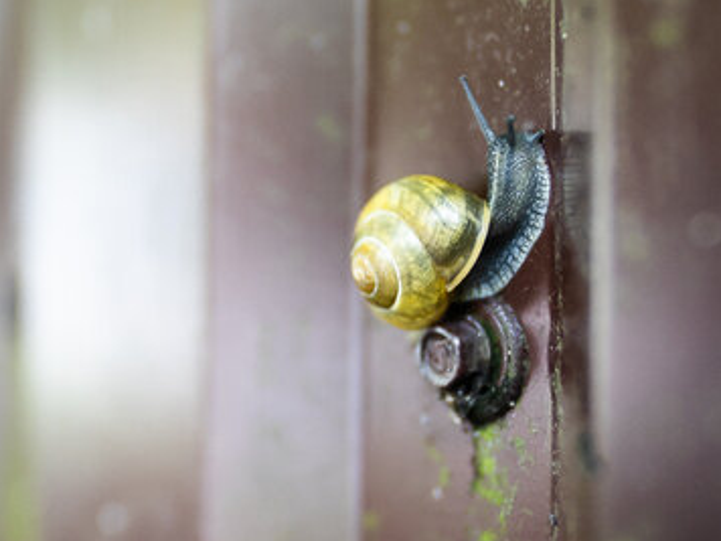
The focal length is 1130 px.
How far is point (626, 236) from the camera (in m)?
0.121
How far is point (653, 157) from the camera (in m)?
0.119
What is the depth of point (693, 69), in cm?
11.6
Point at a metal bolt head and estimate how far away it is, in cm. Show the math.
Position in the image: (476, 359)
Edge pixels: (474, 426), (478, 300)
Apparent span = √((478 - 474)² + (426 - 300)²) = 126 px
Actual span ≈ 1.5 cm
Depth = focal length · actual span / apparent span = 1130 · 1.5 / 126 = 13.5 cm
